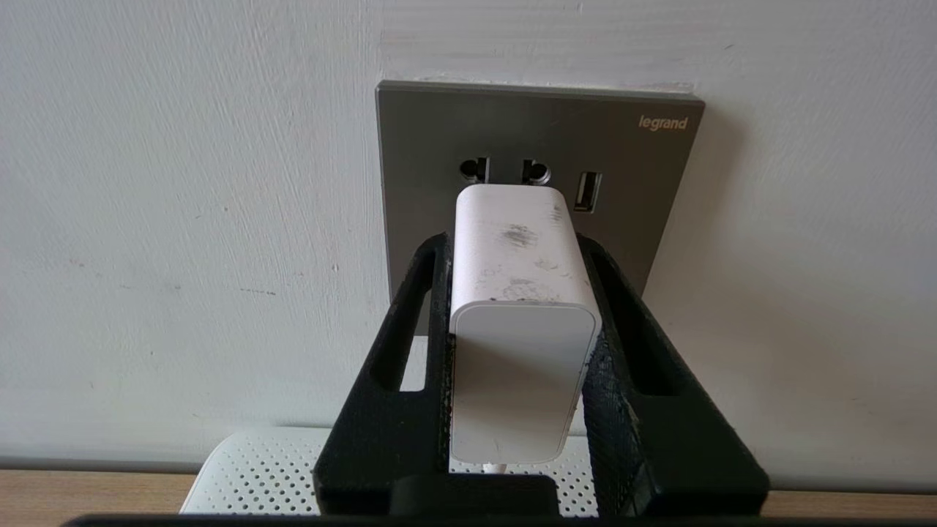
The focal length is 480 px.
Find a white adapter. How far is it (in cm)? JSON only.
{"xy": [525, 323], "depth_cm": 9.2}
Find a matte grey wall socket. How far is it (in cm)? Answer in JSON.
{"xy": [596, 143], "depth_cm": 12.5}
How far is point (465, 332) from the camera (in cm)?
9.3
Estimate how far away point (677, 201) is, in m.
0.144
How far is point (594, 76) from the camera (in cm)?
12.2
